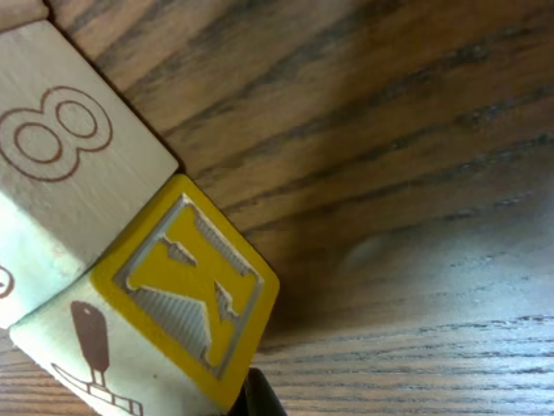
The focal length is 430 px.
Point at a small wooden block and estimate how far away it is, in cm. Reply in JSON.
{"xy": [145, 336], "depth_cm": 6.2}
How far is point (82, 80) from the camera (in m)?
0.068
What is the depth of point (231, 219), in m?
0.080
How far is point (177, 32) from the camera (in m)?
0.062
